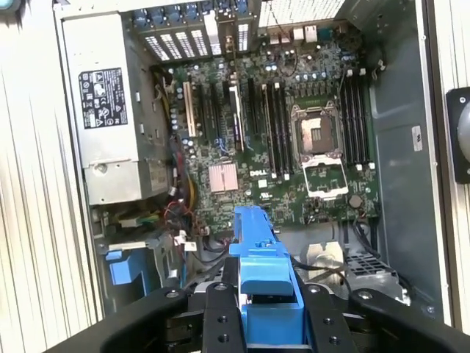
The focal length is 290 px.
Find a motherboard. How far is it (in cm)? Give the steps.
Pixel: (272, 123)
Edge pixels: (262, 42), (283, 226)
Apparent size = √((283 − 262)² + (226 − 42)²) = 185 px
Physical size ≈ 30.1 cm
Depth = focal length × physical size ÷ apparent size = 290 × 30.1 ÷ 185 = 47.2 cm
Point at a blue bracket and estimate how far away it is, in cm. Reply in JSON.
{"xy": [266, 270], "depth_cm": 11.2}
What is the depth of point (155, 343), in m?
0.10
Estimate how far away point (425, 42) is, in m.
0.33
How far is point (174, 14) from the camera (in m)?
0.34
